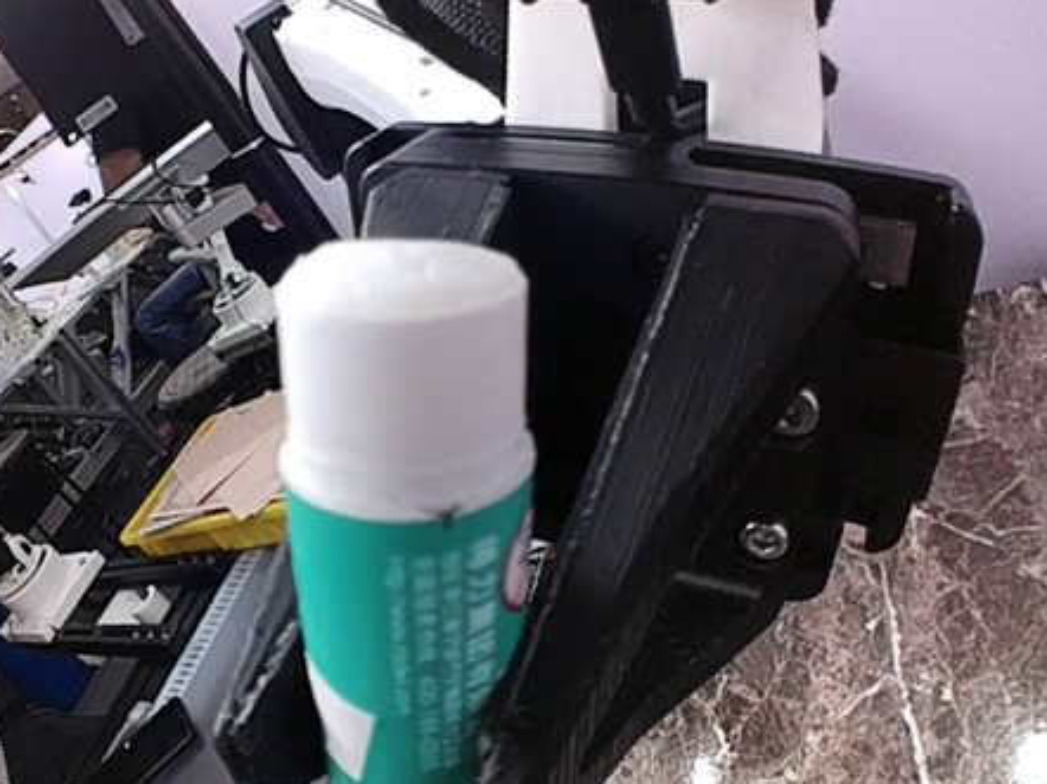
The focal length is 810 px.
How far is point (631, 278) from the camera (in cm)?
10.6
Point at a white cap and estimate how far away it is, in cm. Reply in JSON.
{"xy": [403, 332], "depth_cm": 5.1}
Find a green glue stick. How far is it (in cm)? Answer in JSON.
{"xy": [408, 455], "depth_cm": 5.4}
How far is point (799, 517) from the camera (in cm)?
10.4
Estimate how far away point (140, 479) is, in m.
3.178
